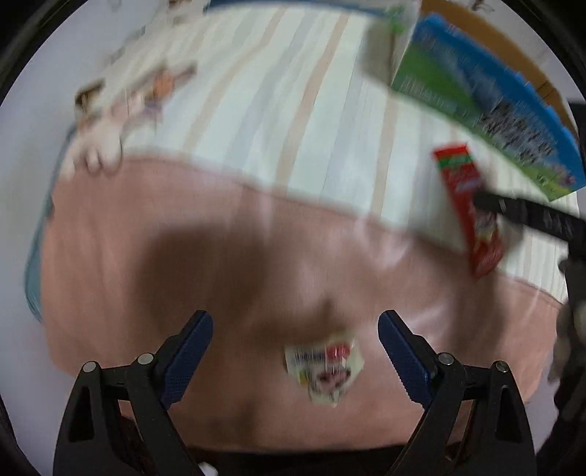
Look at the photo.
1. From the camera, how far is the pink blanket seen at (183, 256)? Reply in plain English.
Looks like 15.8 cm.
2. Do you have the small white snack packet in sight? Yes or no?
Yes.
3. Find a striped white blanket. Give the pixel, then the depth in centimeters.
(256, 110), 16.5 cm
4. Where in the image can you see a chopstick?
I'd need a view that shows the chopstick, and this one doesn't.
